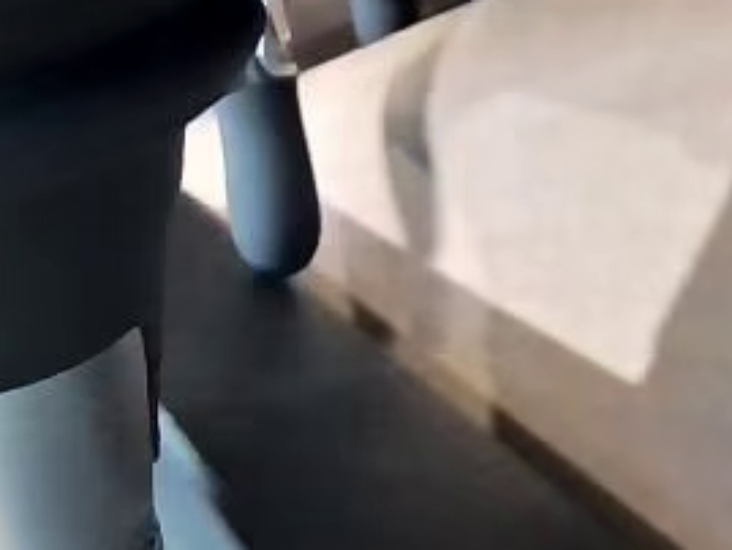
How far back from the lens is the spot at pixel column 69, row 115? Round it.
around 2 in
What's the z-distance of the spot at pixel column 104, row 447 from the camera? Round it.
around 3 in
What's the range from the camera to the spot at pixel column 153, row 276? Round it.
around 3 in
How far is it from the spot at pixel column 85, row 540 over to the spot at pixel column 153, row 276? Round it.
around 1 in
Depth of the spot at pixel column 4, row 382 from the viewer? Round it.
around 3 in
